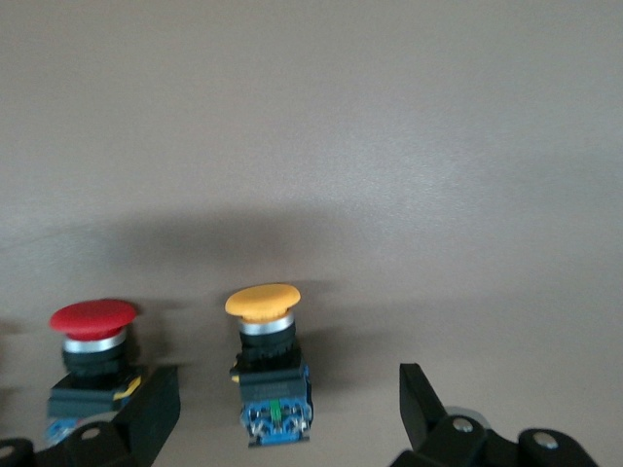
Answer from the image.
> What's the z-distance of point x=603, y=309 from the camera, in millimetres? Digits only.
223
> Is the gap between the camera and point x=340, y=309 smaller than 300 mm?
yes
> Report the depth value at the yellow button at x=270, y=365. Give it in millimetres. Digits only.
196
> Checking: how far is the red twin at x=91, y=355 from my camera right now, in millimetres? Digits only.
192
> Length of the straight line joining the red twin at x=91, y=355 and the yellow button at x=270, y=365, in millimetres? Digits only.
92
